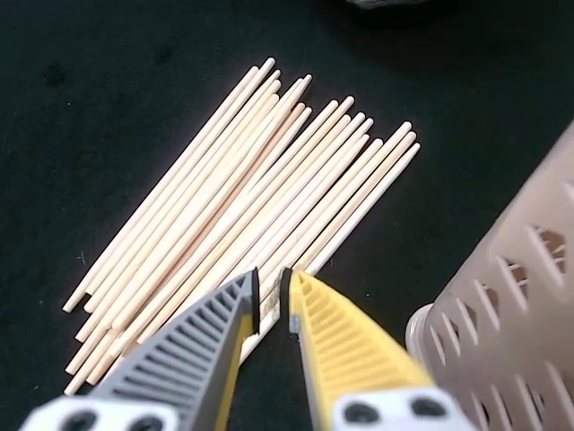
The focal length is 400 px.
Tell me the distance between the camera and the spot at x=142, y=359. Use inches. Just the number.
3.7

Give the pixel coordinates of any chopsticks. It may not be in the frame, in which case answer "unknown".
x=241, y=198

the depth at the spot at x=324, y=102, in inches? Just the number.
10.8

